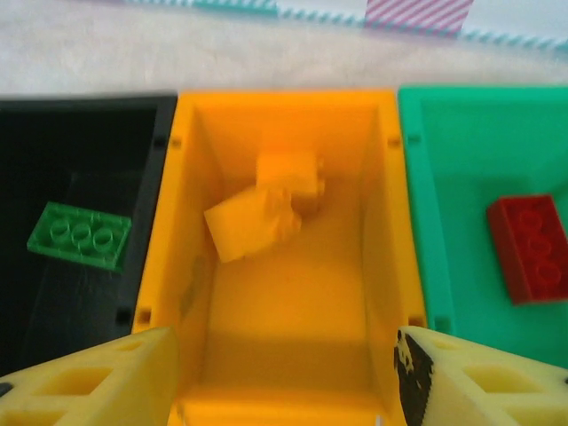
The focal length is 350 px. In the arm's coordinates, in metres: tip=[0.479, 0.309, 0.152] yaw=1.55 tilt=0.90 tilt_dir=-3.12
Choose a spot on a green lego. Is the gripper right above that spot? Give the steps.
Green lego: at (80, 235)
Where the gripper would land: (295, 364)
Error right in the picture: about -0.141 m
Error up in the picture: about 0.078 m
Picture right, in the arm's axes = (cos(yaw), sin(yaw)) = (cos(1.55), sin(1.55)) = (0.021, 1.000)
Picture up, in the arm's axes = (-sin(yaw), cos(yaw)) = (-1.000, 0.021)
Move = error right * picture right + error up * picture up = -0.141 * (0.021, 1.000) + 0.078 * (-1.000, 0.021) = (-0.081, -0.139) m
New position = tip + move = (0.479, 0.309) + (-0.081, -0.139) = (0.398, 0.170) m
Distance to move = sqrt((-0.081)^2 + (-0.139)^2) = 0.161 m
Lined up (within 0.02 m)? 0.161 >= 0.02, so no
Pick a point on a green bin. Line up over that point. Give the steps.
Green bin: at (462, 160)
Where the gripper would land: (295, 364)
Error right in the picture: about 0.114 m
Error up in the picture: about 0.121 m
Picture right, in the arm's axes = (cos(yaw), sin(yaw)) = (cos(1.55), sin(1.55)) = (0.021, 1.000)
Picture up, in the arm's axes = (-sin(yaw), cos(yaw)) = (-1.000, 0.021)
Move = error right * picture right + error up * picture up = 0.114 * (0.021, 1.000) + 0.121 * (-1.000, 0.021) = (-0.119, 0.117) m
New position = tip + move = (0.479, 0.309) + (-0.119, 0.117) = (0.360, 0.426) m
Distance to move = sqrt((-0.119)^2 + 0.117^2) = 0.167 m
Lined up before moving (within 0.02 m)? 0.167 >= 0.02, so no
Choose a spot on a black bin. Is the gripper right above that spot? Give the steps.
Black bin: at (88, 105)
Where the gripper would land: (295, 364)
Error right in the picture: about -0.115 m
Error up in the picture: about 0.135 m
Picture right, in the arm's axes = (cos(yaw), sin(yaw)) = (cos(1.55), sin(1.55)) = (0.021, 1.000)
Picture up, in the arm's axes = (-sin(yaw), cos(yaw)) = (-1.000, 0.021)
Move = error right * picture right + error up * picture up = -0.115 * (0.021, 1.000) + 0.135 * (-1.000, 0.021) = (-0.137, -0.112) m
New position = tip + move = (0.479, 0.309) + (-0.137, -0.112) = (0.342, 0.197) m
Distance to move = sqrt((-0.137)^2 + (-0.112)^2) = 0.177 m
Lined up (within 0.02 m)? 0.177 >= 0.02, so no
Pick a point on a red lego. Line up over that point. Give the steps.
Red lego: at (530, 247)
Where the gripper would land: (295, 364)
Error right in the picture: about 0.141 m
Error up in the picture: about 0.062 m
Picture right, in the arm's axes = (cos(yaw), sin(yaw)) = (cos(1.55), sin(1.55)) = (0.021, 1.000)
Picture up, in the arm's axes = (-sin(yaw), cos(yaw)) = (-1.000, 0.021)
Move = error right * picture right + error up * picture up = 0.141 * (0.021, 1.000) + 0.062 * (-1.000, 0.021) = (-0.059, 0.142) m
New position = tip + move = (0.479, 0.309) + (-0.059, 0.142) = (0.420, 0.451) m
Distance to move = sqrt((-0.059)^2 + 0.142^2) = 0.154 m
Lined up before moving (within 0.02 m)? 0.154 >= 0.02, so no
